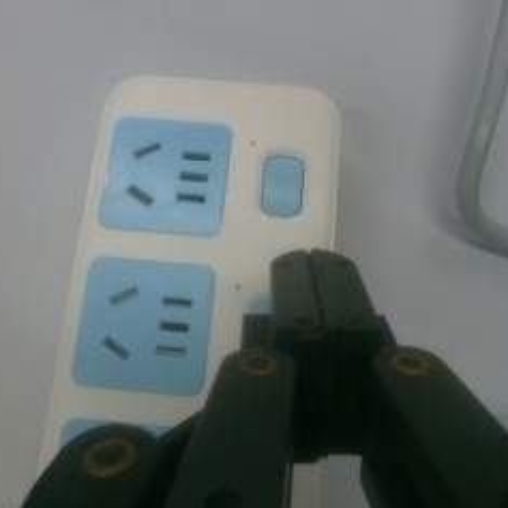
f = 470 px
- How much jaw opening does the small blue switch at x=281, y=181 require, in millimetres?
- ~12 mm
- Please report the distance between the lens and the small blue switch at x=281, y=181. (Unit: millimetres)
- ~132 mm
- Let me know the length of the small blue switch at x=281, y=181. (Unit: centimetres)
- ~1.8 cm
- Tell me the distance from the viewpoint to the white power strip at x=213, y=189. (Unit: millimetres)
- ~131 mm
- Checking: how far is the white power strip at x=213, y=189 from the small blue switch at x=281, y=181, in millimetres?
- ~19 mm
